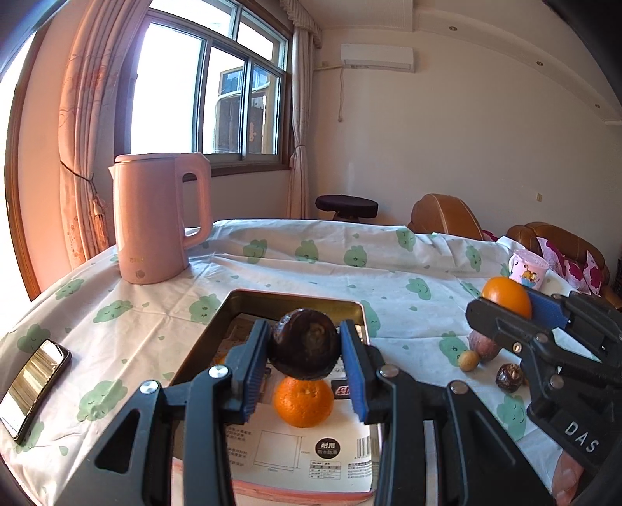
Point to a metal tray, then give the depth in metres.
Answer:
(287, 299), 0.261 metres

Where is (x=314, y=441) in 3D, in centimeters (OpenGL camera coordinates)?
(0.8, -13.4, -14.5)

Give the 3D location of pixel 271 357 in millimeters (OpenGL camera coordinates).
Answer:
(-15, -42, -105)

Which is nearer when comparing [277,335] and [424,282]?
[277,335]

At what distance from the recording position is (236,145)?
164.4 cm

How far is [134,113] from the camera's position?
75.6cm

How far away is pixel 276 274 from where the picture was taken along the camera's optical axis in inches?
14.88

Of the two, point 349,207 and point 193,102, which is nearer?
point 193,102

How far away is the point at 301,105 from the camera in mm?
1898

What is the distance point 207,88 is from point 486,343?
69.52 inches

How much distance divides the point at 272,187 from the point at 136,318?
196.2 cm

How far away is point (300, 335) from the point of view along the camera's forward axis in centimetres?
10.6

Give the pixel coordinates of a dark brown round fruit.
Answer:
(305, 344)

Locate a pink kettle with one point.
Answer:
[159, 214]

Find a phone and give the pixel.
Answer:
[33, 385]

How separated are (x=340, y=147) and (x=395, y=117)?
70.1 cm

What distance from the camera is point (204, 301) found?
1.001 ft

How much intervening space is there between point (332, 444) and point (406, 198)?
2.535 m

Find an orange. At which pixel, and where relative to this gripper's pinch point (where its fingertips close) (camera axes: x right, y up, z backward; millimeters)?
[303, 403], offset (0, -62, -18)

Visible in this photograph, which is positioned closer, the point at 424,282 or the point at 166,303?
the point at 166,303

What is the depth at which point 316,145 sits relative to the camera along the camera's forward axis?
2383 millimetres

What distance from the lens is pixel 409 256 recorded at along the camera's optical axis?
0.435 m
